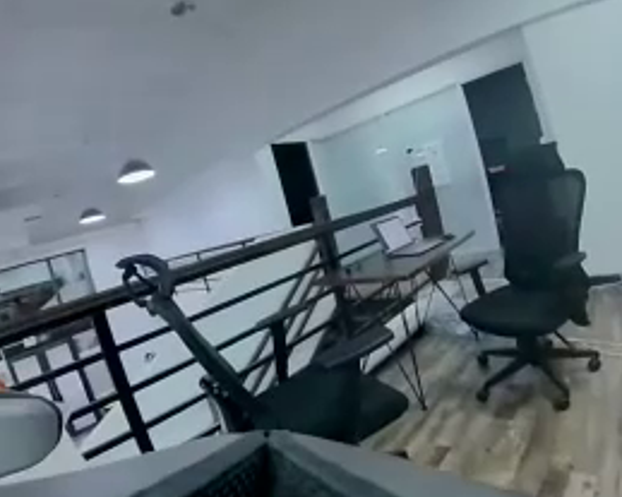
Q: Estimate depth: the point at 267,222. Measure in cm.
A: 521.6 centimeters.
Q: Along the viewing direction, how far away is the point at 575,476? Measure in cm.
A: 100.4 centimeters.
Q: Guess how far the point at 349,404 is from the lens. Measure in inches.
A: 37.8 inches.
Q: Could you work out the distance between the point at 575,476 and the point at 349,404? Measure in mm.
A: 901 millimeters.
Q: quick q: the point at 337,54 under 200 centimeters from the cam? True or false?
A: False.
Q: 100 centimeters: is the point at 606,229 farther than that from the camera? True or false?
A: True.
